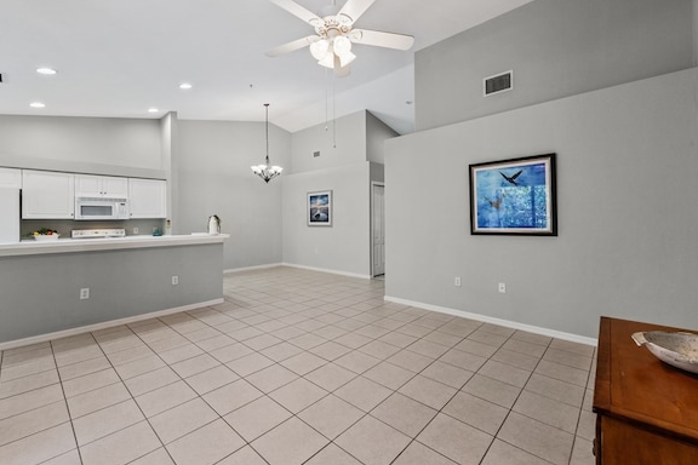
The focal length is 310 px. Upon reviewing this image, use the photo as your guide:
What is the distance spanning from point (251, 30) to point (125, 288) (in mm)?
3541

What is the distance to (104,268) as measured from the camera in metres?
3.65

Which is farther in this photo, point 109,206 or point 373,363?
point 109,206

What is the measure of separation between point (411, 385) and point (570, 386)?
48.0 inches

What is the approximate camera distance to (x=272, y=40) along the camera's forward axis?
3.91 metres

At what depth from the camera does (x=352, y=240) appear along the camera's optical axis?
23.9 feet

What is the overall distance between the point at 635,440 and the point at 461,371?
1936 mm

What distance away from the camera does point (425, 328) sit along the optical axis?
3.76 meters

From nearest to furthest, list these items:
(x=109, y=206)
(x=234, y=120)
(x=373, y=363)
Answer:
(x=373, y=363)
(x=109, y=206)
(x=234, y=120)

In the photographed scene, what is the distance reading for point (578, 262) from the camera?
10.9ft

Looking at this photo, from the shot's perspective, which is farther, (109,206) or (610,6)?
(109,206)

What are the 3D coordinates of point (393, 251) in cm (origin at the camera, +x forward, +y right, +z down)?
(490, 68, 30)

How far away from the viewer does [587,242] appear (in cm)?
328

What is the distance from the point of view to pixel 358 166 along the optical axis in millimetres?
7133

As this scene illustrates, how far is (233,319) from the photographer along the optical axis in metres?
4.07

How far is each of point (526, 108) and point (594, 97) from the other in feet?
1.98

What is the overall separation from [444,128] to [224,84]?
3.61 metres

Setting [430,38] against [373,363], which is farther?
[430,38]

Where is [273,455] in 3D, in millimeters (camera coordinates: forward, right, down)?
(1715, -426, 1245)

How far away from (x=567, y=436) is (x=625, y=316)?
1.81 m

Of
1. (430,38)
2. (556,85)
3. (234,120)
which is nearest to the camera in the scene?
(556,85)

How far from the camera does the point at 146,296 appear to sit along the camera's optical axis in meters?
4.01

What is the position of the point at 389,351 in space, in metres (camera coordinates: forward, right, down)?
(3.09, 0.39, 1.18)
